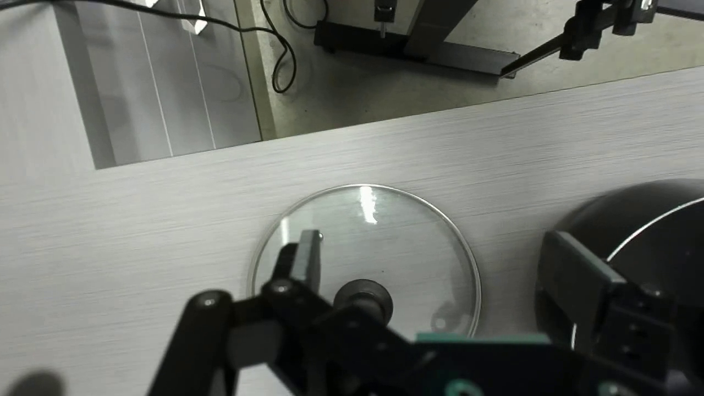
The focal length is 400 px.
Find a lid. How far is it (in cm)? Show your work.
Position in the image: (394, 243)
Endpoints: (271, 227), (480, 285)
Size in the image = √((480 − 271)² + (285 − 227)²) = 217 px
True size ≈ 23.1 cm
Distance = focal length × true size / size in the image = 400 × 23.1 / 217 = 42.6 cm
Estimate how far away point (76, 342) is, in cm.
47.8
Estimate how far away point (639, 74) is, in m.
1.21
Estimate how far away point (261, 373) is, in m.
0.47
